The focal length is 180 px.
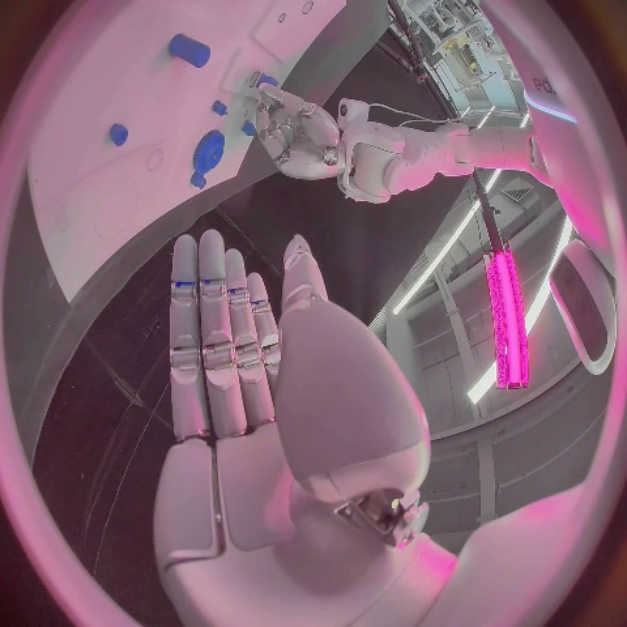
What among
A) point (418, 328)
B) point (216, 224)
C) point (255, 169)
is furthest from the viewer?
point (418, 328)

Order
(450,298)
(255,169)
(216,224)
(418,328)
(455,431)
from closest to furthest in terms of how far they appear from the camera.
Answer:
(255,169)
(216,224)
(455,431)
(450,298)
(418,328)

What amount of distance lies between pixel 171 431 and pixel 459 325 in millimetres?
2849

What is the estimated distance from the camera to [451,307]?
78.03 inches

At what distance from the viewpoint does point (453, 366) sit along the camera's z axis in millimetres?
2056

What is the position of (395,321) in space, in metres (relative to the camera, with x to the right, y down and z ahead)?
(1.251, 0.104, 2.341)

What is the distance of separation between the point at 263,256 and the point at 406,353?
228.9cm

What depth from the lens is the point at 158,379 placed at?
21.27 inches

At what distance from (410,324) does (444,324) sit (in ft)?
1.874

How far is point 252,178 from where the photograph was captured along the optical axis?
48.7cm

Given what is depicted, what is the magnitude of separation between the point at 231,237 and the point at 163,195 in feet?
2.252

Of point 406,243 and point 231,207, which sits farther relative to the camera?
point 406,243

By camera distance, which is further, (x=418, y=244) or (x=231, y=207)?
(x=418, y=244)

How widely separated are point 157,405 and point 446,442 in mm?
2203

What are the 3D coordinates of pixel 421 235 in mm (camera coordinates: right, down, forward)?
(888, -484, 1162)

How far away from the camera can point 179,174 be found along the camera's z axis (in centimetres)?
18.9

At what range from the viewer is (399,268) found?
1258 mm

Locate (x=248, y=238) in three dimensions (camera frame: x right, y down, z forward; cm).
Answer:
(-31.8, -32.3, 88.8)

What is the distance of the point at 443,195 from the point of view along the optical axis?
1.037m

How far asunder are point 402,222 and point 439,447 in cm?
173.2

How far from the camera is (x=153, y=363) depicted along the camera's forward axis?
21.22 inches

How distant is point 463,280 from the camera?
2.282 meters
